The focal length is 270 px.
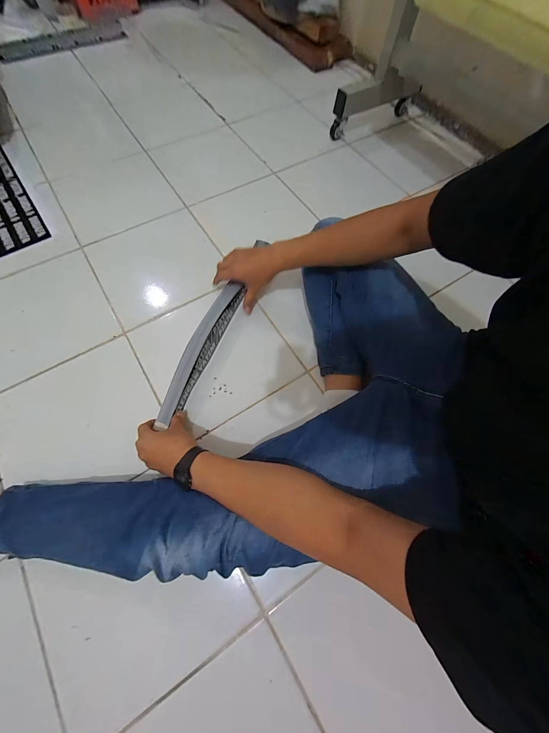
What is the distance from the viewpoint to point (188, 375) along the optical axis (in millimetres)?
547

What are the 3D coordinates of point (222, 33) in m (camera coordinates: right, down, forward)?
(-0.222, -1.415, 1.147)

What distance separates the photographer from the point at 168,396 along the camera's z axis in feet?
1.713

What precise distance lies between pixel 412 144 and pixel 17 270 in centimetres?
123.8

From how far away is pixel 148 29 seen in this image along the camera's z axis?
113.6 centimetres

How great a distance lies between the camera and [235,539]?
1.158 ft

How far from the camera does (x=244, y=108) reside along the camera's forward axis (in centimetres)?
103.0

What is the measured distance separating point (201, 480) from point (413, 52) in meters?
1.217

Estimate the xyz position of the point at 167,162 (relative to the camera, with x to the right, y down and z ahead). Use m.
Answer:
(-0.362, -0.690, 0.915)

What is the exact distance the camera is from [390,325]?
1.612 feet

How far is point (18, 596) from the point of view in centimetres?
46.5

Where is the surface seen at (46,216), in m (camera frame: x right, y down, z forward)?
(-0.616, -0.405, 0.727)

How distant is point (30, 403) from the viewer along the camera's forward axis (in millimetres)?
537

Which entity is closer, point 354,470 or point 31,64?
point 354,470

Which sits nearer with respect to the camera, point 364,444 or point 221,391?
point 364,444

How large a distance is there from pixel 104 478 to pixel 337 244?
59.8 centimetres

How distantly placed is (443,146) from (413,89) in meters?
0.194

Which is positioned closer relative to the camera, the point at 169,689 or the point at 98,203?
the point at 169,689

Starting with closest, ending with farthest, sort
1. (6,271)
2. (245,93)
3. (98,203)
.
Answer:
(6,271) < (98,203) < (245,93)

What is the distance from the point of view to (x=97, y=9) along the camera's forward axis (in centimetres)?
113.9

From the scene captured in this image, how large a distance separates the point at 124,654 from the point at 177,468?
11.98 inches

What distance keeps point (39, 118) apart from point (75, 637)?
191.6 cm

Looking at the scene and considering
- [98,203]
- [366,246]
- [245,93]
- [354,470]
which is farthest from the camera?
[245,93]
